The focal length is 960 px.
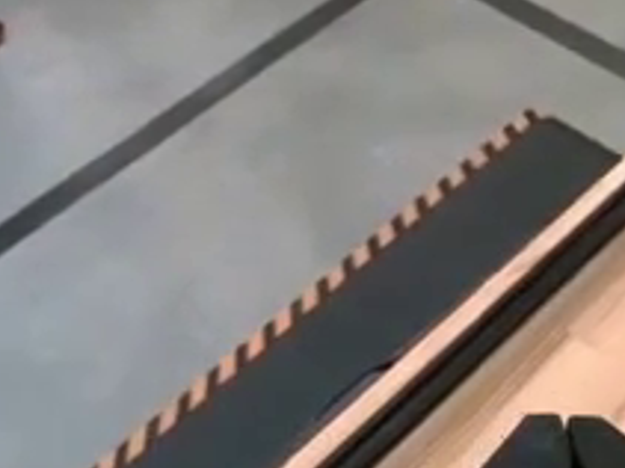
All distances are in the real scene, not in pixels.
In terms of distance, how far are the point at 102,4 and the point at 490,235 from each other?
4.095 feet

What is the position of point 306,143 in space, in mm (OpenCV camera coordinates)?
(-3, -188, 2069)

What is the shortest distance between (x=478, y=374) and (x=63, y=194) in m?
1.601

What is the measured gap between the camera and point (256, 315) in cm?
180.2

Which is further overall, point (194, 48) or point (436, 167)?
point (194, 48)

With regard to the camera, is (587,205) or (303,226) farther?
(303,226)

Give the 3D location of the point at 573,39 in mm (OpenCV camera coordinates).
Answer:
(588, -438, 2121)

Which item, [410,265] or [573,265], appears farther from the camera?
[410,265]

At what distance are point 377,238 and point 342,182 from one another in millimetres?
179

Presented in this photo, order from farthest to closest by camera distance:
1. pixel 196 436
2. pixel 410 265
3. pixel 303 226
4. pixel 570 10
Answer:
1. pixel 570 10
2. pixel 303 226
3. pixel 410 265
4. pixel 196 436

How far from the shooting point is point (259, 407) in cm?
166.4

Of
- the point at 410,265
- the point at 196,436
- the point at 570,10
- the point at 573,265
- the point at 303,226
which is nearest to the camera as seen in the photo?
the point at 573,265

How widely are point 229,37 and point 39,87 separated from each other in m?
0.441

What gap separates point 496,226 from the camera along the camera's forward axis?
71.06 inches

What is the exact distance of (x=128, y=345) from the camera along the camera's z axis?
71.52 inches

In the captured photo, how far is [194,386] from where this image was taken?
1727mm

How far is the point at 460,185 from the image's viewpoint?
1.887m

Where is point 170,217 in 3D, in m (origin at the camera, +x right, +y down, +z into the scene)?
(-0.272, -0.030, 2.004)

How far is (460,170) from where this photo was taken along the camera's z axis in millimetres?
1924

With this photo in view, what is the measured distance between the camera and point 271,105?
2.168 m

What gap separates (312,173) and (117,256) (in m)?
0.415

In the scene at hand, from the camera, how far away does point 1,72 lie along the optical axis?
2417mm

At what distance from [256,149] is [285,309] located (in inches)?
17.01
